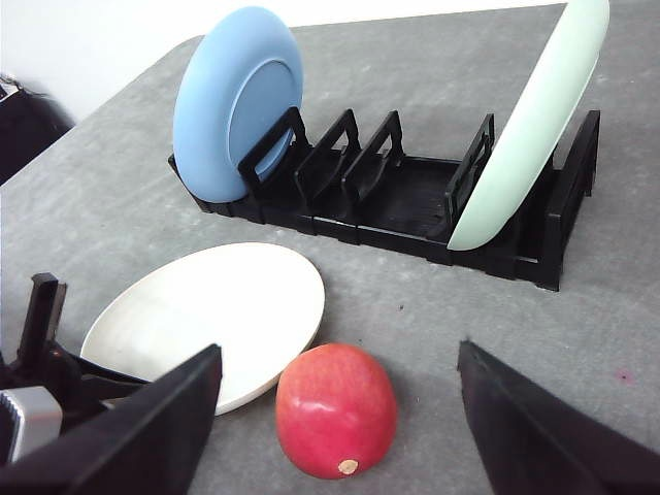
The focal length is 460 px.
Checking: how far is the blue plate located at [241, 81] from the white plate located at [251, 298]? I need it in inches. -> Around 7.7 inches, point to point.
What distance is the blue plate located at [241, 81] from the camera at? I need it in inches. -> It's 16.1 inches away.
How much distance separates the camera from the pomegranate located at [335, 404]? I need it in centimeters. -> Somewhere near 26.7 centimeters.
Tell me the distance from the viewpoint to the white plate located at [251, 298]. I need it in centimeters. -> Estimated at 43.6 centimeters.
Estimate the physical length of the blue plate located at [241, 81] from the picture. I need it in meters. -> About 0.173 meters.
